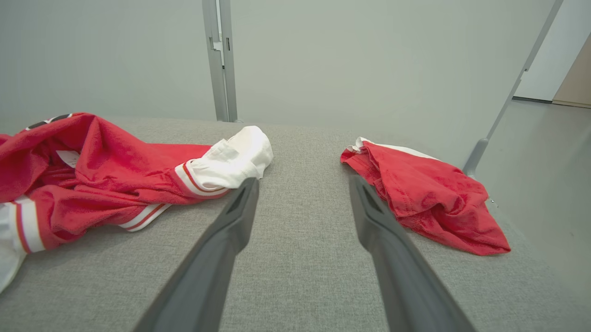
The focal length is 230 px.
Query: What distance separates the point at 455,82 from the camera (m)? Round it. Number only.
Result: 0.75
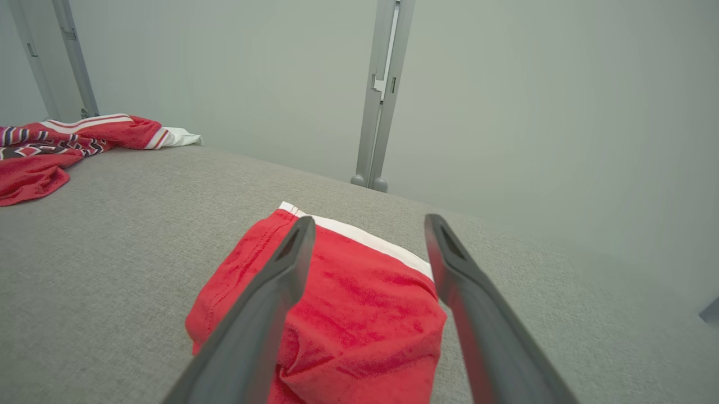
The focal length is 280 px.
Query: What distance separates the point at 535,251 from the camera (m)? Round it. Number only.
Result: 0.36
